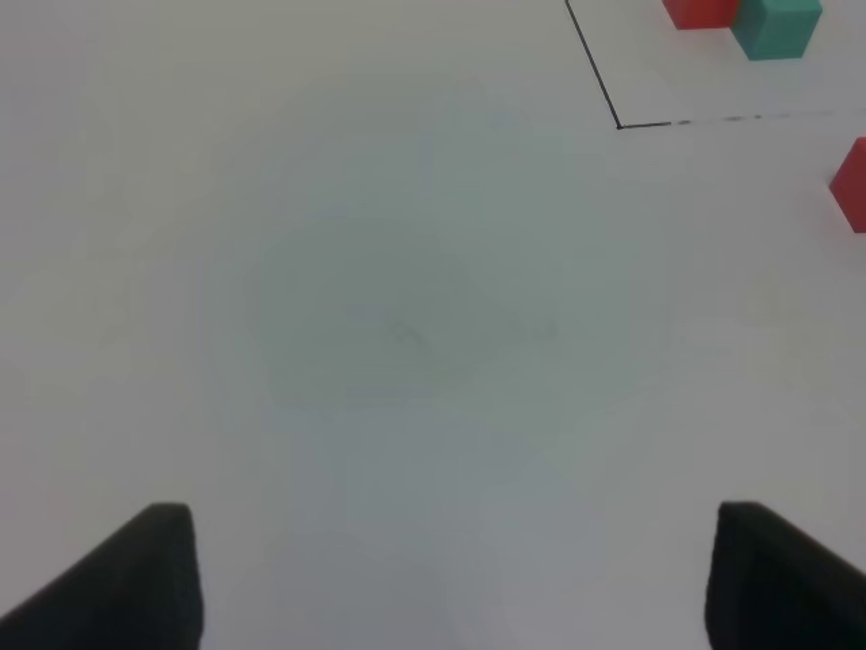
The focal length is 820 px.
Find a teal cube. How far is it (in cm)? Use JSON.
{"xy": [771, 27], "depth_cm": 54.5}
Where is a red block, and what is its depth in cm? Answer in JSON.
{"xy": [846, 197], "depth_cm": 47.5}
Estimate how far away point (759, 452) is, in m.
0.38
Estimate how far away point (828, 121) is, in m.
0.53
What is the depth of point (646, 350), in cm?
41.7
